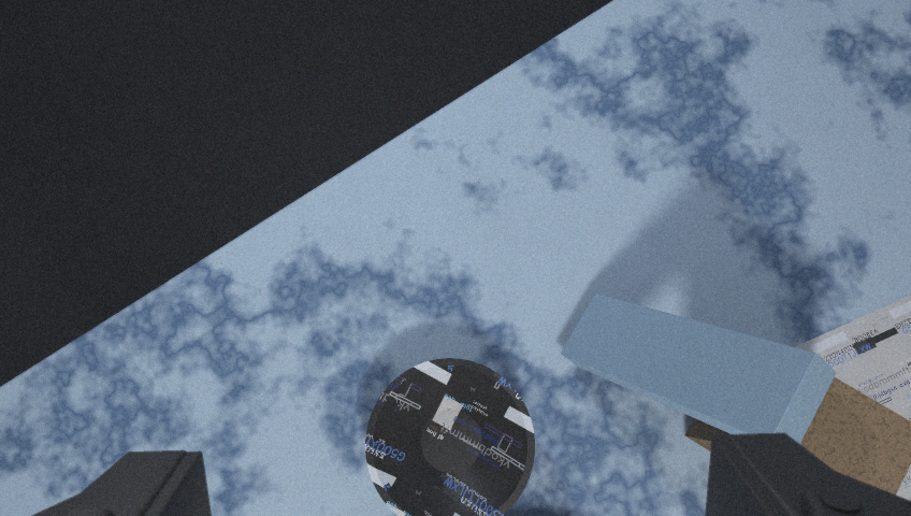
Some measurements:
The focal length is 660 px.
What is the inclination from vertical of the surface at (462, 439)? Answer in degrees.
90
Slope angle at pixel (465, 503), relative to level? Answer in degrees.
44
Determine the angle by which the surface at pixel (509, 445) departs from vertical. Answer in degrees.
46
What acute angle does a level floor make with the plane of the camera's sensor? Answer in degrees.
12
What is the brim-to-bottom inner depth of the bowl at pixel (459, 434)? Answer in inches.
1.1
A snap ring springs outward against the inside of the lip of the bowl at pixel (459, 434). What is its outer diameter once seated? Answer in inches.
4.0
